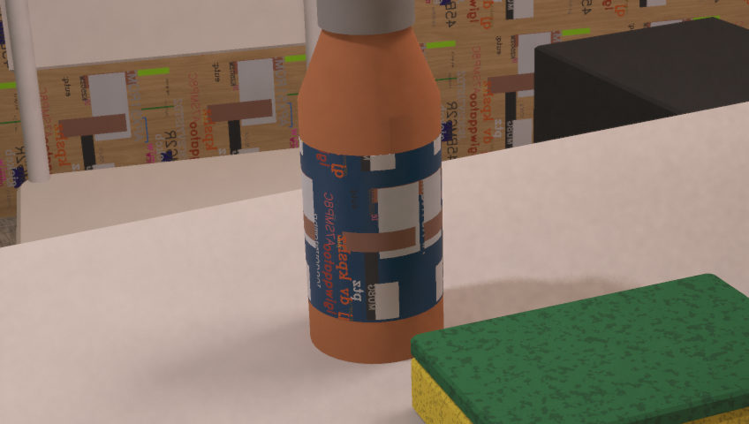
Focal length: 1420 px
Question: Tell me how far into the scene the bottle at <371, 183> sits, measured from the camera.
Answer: 17.1 in.

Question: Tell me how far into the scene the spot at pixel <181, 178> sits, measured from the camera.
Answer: 73.6 in.

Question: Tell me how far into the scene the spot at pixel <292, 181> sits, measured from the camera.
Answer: 72.7 in.

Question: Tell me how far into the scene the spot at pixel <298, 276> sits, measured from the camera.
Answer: 20.6 in.

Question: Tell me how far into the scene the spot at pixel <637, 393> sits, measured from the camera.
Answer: 15.2 in.

